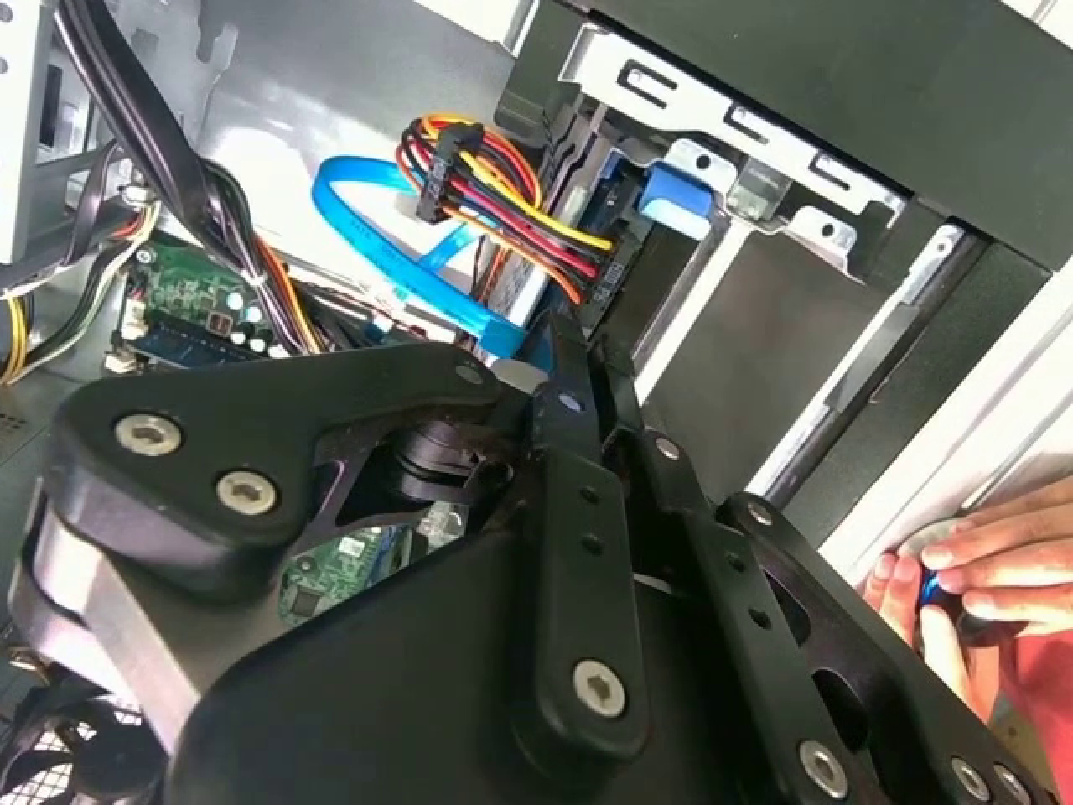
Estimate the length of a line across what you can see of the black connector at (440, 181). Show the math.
Physical size ≈ 2.5 cm
Endpoints: (423, 218), (467, 124)
Apparent size = sqrt((467 - 423)^2 + (218 - 124)^2) = 104 px
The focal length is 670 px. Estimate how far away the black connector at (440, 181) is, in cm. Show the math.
Depth = focal length * physical size / apparent size = 670 * 2.5 / 104 = 16.1 cm
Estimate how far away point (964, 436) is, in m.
0.39
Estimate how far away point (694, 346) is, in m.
0.31
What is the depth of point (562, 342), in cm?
14.2
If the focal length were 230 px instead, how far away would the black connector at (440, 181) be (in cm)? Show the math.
Depth = focal length * physical size / apparent size = 230 * 2.5 / 104 = 5.5 cm
